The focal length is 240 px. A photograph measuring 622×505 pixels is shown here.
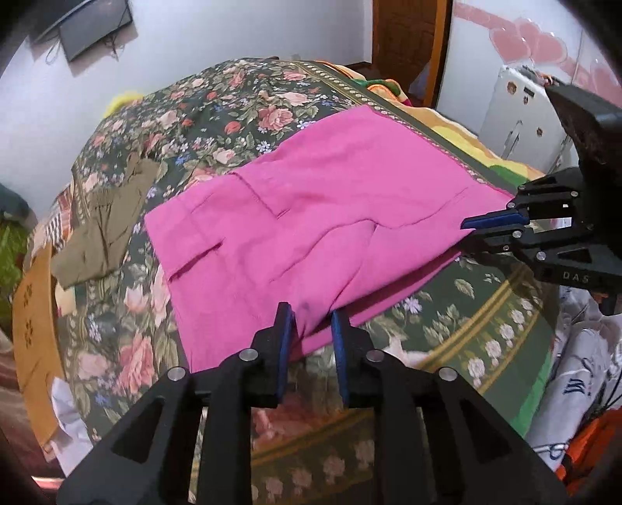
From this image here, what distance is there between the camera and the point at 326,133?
0.288 meters

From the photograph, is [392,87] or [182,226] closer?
[182,226]

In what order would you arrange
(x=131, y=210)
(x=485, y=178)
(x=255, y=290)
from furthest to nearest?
(x=131, y=210), (x=485, y=178), (x=255, y=290)

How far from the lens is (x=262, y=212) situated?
0.184 m

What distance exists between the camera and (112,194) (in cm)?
36.7

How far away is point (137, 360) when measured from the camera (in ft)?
0.515

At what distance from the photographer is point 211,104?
1.159 ft

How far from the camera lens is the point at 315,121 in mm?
326

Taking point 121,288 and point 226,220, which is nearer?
point 226,220

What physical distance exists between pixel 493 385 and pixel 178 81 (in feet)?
3.075

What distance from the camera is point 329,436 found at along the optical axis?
0.308 ft

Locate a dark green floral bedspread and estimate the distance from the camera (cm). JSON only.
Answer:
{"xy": [233, 101], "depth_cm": 36.7}

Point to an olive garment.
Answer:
(105, 225)

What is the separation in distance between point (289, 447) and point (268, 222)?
15.1cm

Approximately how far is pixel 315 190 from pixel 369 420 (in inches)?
6.93

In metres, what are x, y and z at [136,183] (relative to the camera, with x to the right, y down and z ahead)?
(-0.331, -0.125, 0.348)

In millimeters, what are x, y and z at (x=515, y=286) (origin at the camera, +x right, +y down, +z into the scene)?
(150, 27, 127)

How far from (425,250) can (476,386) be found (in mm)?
94

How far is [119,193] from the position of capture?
363 mm
